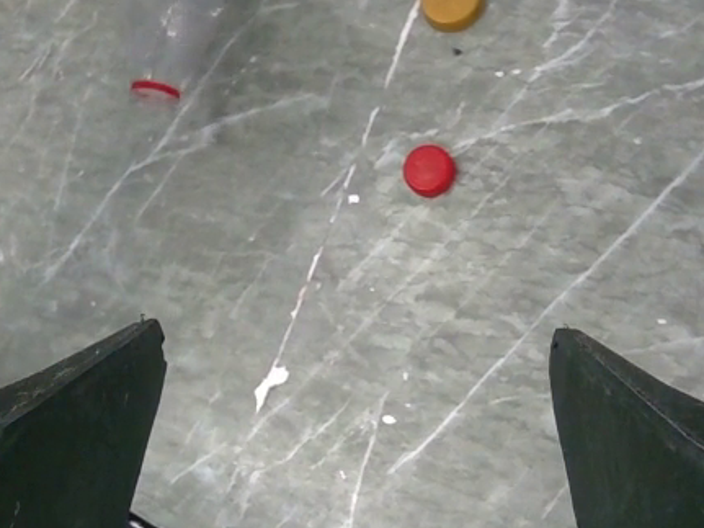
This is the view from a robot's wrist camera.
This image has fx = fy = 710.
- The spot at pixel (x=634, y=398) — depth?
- The depth is 100 mm.
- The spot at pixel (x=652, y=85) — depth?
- The depth is 412 mm.
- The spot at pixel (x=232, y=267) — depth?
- The depth is 487 mm.
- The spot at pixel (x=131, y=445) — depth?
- The depth is 134 mm.
